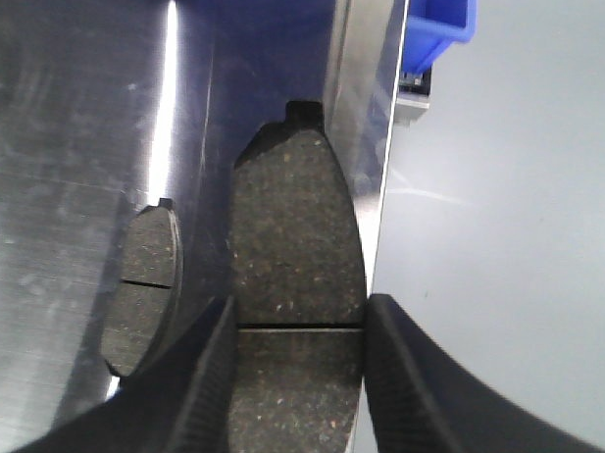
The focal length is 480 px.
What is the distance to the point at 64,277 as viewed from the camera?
12.24 inches

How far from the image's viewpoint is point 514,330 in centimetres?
120.1

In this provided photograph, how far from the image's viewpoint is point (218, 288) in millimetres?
313

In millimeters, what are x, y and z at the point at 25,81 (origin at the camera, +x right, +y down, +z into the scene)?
(-194, -102, 339)

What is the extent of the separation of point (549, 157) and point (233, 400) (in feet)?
4.492

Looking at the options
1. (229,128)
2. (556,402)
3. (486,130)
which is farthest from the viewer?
(486,130)

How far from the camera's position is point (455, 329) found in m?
1.183

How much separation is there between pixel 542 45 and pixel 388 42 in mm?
1237

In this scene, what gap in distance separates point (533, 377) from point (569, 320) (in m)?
0.172

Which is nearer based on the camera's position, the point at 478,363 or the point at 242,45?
the point at 242,45

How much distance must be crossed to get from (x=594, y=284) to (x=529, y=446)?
136.8 cm

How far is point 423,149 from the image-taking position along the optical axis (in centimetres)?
128.1

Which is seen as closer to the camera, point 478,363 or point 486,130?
point 478,363

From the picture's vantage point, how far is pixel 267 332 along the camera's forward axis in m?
0.119

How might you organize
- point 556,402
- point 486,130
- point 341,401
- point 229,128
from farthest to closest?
point 486,130 → point 556,402 → point 229,128 → point 341,401

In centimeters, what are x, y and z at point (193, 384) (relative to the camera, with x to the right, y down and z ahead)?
(-1.7, 2.5, 7.8)

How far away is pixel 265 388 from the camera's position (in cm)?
12.0

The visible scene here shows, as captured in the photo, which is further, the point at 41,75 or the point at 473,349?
the point at 473,349

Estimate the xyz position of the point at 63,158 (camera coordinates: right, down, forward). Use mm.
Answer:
(-162, -46, 328)

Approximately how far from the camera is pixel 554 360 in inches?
46.77

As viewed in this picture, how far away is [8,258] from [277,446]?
0.266m

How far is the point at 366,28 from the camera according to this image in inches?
14.10

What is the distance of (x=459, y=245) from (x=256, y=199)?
1.195 metres
